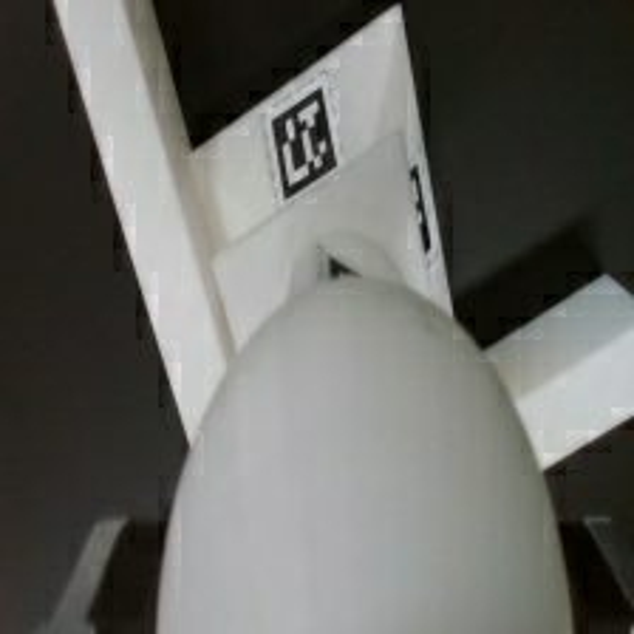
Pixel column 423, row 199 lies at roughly 179 millimetres from the camera.
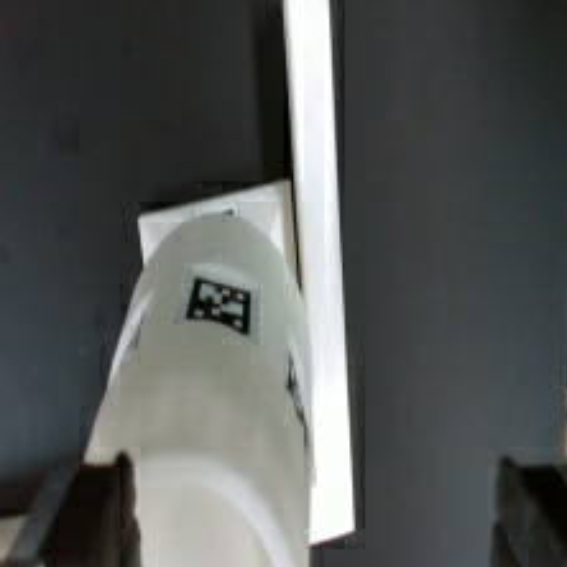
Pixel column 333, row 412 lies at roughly 220 millimetres from the camera.
